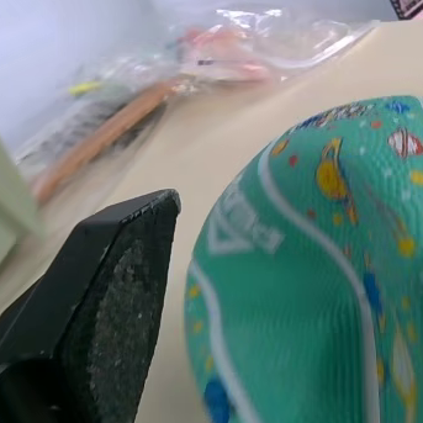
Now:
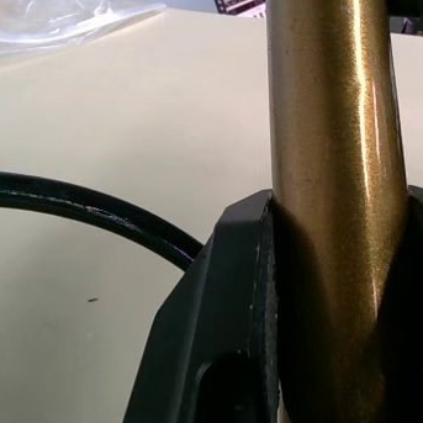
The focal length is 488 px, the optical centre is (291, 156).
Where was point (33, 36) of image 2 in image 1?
[312, 61]
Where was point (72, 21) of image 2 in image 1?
[327, 45]
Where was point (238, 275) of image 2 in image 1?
on the gripper
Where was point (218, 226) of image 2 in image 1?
on the gripper
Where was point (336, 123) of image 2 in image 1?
out of view
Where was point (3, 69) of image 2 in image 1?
[303, 87]
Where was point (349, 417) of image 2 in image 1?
moved
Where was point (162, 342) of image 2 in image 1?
on the gripper
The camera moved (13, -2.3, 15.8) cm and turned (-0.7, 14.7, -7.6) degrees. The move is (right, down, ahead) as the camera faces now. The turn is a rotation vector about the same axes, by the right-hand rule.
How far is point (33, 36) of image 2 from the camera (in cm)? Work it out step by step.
Match in image 1: (312, 61)
Lens distortion: small
Corrected for the turn = (312, 61) rotated by (0.7, -14.7, 7.6) degrees = (199, 48)
Parallax in x = 199 - 33 = 166 px
Pixels from centre = 199 - 291 = -92 px
Depth = (focal length * move right - pixels from centre * move ahead) / parallax = (488 * 13 - (-92) * 15.8) / 166 = (6344 - (-1453.6)) / 166 = 7797.6 / 166 = 47.0 cm
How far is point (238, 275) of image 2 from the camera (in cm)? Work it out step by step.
Match in image 1: it moves with the camera, so can't triangulate
Estimated depth ~ 6.5 cm
